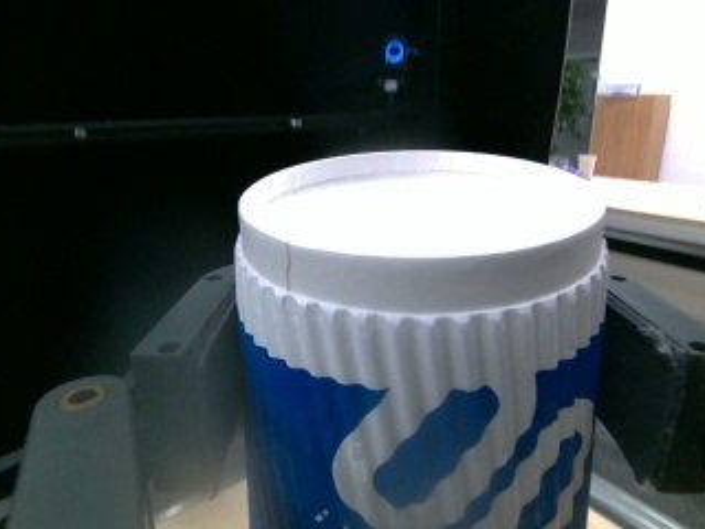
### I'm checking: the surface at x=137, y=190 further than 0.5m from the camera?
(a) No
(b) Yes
(b)

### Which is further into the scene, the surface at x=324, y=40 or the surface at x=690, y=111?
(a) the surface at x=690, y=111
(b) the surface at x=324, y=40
(a)

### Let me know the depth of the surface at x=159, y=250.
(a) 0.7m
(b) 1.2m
(b)

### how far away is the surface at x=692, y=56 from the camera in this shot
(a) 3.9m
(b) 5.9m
(a)

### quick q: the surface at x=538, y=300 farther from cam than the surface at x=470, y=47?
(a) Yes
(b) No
(b)

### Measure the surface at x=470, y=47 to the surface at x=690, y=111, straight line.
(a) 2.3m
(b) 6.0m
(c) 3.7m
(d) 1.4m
(c)

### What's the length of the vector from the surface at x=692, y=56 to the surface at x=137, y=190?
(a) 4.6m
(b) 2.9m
(a)

